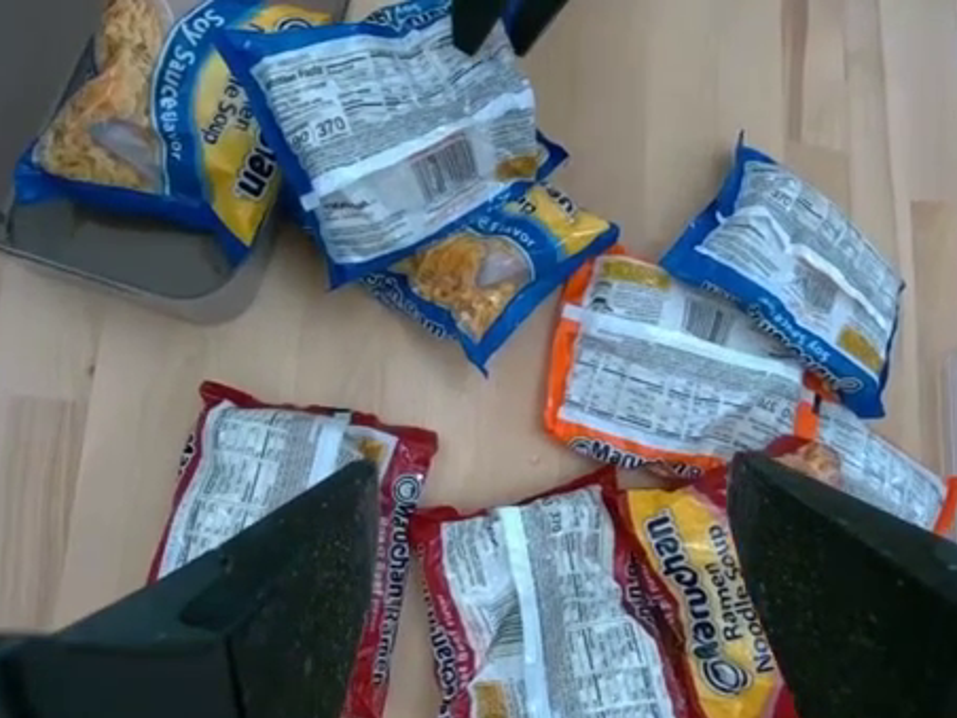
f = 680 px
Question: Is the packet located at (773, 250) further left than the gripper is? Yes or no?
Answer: No

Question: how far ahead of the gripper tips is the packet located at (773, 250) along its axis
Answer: Close to 27.1 centimetres.

